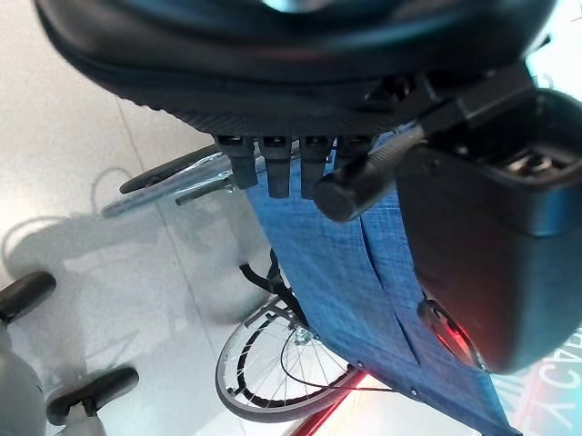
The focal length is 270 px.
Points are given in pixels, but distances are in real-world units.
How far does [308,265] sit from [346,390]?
0.933ft

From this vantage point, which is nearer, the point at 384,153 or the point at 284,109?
the point at 284,109

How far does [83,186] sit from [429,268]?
0.77 meters

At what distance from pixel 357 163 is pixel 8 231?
758 millimetres

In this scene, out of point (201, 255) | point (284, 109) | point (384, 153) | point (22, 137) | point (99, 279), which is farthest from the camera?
point (201, 255)

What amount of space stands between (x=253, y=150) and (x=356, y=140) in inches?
1.67

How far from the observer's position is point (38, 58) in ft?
1.82

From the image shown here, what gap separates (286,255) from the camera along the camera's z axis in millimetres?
522

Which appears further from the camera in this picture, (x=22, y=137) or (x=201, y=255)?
(x=201, y=255)

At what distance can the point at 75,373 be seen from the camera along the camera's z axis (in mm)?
628

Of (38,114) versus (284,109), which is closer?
(284,109)

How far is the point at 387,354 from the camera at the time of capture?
1.396 ft

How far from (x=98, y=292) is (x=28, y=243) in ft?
0.57

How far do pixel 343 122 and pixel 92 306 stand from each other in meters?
0.81

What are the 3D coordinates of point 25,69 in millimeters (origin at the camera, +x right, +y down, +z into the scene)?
(-570, -316, 544)

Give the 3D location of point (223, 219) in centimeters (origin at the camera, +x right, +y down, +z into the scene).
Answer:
(-25.6, -1.8, 86.5)

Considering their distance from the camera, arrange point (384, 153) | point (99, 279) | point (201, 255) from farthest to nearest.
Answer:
point (201, 255) → point (99, 279) → point (384, 153)

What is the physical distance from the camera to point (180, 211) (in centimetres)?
78.3

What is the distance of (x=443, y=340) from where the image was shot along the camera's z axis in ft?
0.26

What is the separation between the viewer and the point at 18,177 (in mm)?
551

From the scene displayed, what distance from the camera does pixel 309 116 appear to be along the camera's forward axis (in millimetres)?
66

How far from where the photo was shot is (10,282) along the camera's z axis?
0.55 m

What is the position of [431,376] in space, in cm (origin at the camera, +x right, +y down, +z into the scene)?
(17.4, 20.7, 37.0)
